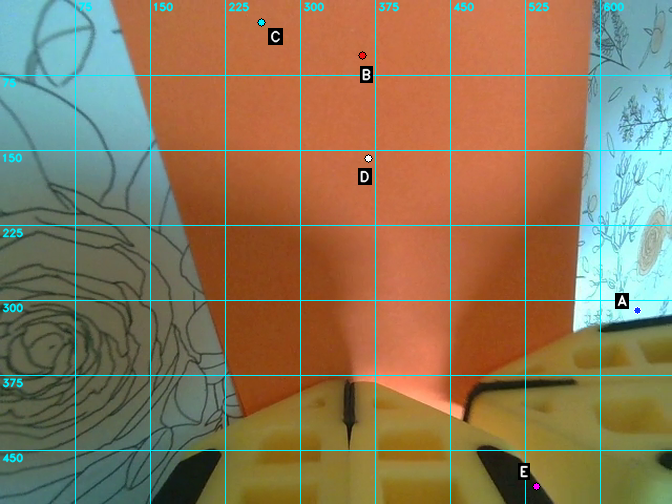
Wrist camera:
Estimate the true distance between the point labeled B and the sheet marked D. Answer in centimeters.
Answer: 2
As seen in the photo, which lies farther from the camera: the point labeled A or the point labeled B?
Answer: point labeled A
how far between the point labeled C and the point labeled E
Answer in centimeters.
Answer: 8
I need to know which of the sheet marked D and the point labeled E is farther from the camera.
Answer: sheet marked D
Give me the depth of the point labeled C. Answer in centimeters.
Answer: 6
